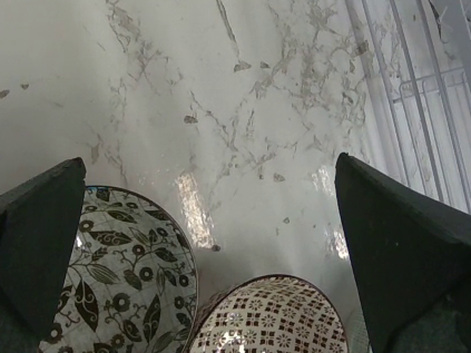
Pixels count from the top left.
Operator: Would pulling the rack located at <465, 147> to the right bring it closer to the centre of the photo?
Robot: no
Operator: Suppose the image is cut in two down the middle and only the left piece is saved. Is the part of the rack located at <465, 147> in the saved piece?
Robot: no
